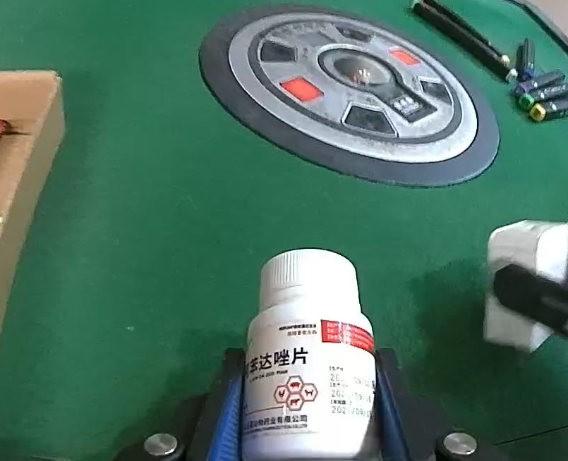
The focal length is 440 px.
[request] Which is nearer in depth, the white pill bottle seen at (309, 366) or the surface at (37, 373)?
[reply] the white pill bottle seen at (309, 366)
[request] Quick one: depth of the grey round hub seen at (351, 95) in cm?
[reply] 28.1 centimetres
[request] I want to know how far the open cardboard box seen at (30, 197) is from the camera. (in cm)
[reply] 16.7 centimetres
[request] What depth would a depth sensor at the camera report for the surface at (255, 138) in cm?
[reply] 23.7 centimetres
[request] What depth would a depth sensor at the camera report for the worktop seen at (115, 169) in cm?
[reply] 20.5 centimetres
